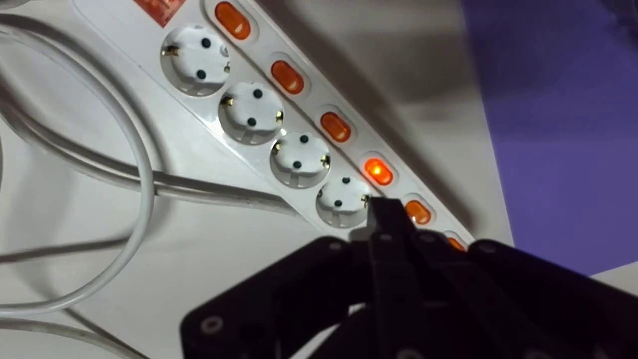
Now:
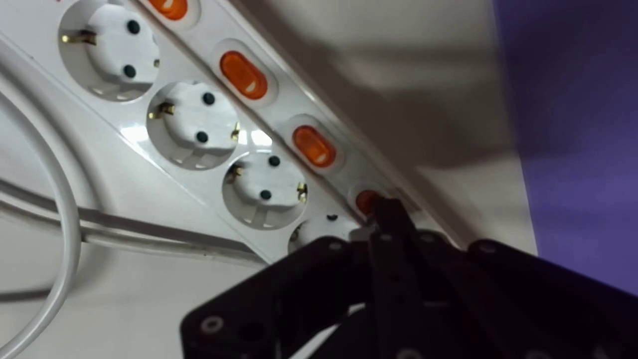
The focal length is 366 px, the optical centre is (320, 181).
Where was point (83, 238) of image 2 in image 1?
[156, 193]
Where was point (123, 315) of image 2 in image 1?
[182, 258]
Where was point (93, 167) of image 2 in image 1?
[161, 138]
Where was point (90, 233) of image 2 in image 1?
[161, 188]
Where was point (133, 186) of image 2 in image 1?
[192, 152]
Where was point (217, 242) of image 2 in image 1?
[256, 194]
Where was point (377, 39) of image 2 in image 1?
[375, 32]
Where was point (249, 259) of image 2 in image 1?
[282, 206]
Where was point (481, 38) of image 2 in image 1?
[452, 29]
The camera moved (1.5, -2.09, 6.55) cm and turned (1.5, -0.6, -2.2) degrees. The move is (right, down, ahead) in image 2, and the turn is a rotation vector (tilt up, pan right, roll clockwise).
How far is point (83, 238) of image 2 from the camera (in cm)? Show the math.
In image 1: (156, 193)
Lens distortion: small
Without the rotation = (156, 193) rotated by (-1.5, 0.6, 2.2) degrees = (160, 196)
Disparity in x = 160 - 83 = 77 px
Pixels from centre = 160 - 320 = -160 px
Depth = (focal length × move right - pixels from centre × move ahead) / disparity = (366 × 1.5 - (-160) × 6.55) / 77 = (549 - (-1048)) / 77 = 1597 / 77 = 20.7 cm
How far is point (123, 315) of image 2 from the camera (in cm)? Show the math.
In image 1: (182, 258)
Lens distortion: small
Without the rotation = (182, 258) rotated by (-1.5, 0.6, 2.2) degrees = (183, 262)
Disparity in x = 183 - 123 = 60 px
Pixels from centre = 183 - 320 = -137 px
Depth = (focal length × move right - pixels from centre × move ahead) / disparity = (366 × 1.5 - (-137) × 6.55) / 60 = (549 - (-897.35)) / 60 = 1446.35 / 60 = 24.1 cm
